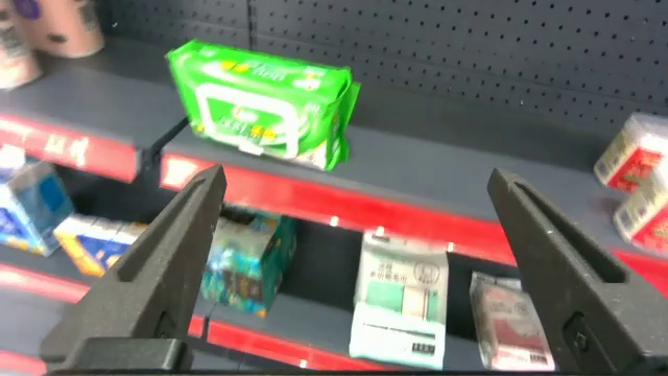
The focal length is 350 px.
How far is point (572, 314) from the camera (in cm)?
8.8
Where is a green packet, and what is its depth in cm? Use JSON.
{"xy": [269, 103], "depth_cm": 33.9}
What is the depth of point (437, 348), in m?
0.619
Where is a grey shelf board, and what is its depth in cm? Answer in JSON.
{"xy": [102, 95], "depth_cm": 45.0}
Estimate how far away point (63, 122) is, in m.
0.391
